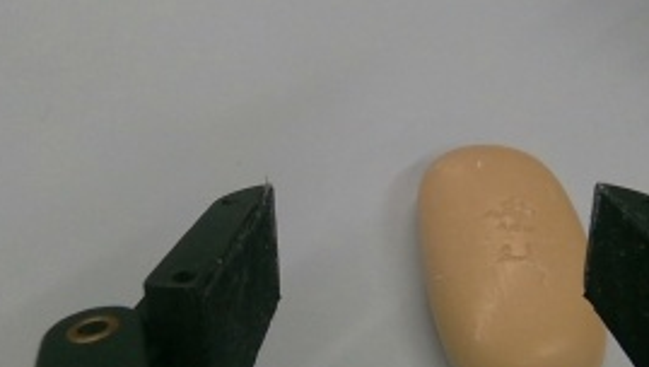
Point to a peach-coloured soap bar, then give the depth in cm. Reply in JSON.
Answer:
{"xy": [512, 269], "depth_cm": 15.5}

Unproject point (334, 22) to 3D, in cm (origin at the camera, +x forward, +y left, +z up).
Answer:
(25.6, -0.5, 7.8)

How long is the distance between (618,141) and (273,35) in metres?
0.164

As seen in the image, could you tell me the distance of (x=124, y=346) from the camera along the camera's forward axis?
0.065 meters

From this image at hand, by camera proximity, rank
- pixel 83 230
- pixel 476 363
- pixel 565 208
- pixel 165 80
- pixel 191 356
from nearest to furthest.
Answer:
pixel 191 356 < pixel 476 363 < pixel 565 208 < pixel 83 230 < pixel 165 80

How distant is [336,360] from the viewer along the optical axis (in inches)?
6.47

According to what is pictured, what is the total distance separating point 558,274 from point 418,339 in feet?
0.161

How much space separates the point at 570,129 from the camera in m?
0.220

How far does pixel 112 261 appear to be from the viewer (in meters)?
0.184

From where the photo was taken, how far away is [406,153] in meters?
0.212

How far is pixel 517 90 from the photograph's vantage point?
0.764 ft

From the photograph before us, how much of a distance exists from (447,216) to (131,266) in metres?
0.108

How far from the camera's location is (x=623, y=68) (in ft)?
0.798

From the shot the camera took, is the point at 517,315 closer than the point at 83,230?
Yes

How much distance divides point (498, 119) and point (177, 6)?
0.161 meters

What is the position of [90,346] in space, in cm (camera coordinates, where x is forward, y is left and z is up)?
(6.5, 2.8, -1.9)

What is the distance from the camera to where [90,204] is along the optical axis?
0.198 m

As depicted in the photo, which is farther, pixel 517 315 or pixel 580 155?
pixel 580 155
